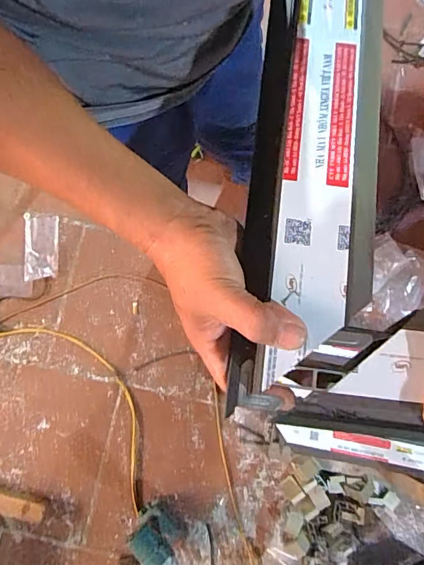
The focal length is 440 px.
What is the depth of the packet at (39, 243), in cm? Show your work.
Opposite edges: (40, 213), (40, 280)
Real span ≈ 18.6 cm
Span in pixels = 280 − 213 = 67 px
Depth = focal length × real span / span in pixels = 440 × 18.6 / 67 = 122.1 cm
